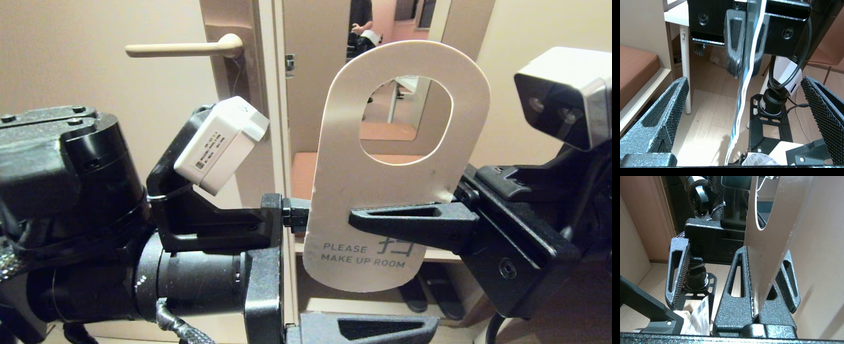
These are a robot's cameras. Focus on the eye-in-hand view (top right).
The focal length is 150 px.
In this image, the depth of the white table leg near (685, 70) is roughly 86.4 centimeters.
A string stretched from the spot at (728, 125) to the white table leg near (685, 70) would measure 54.3 centimeters.
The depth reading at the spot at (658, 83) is 76.4 centimeters.
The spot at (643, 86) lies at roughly 72.5 centimeters from the camera.
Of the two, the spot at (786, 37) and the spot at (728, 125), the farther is the spot at (728, 125).
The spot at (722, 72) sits 161.0 centimeters from the camera.
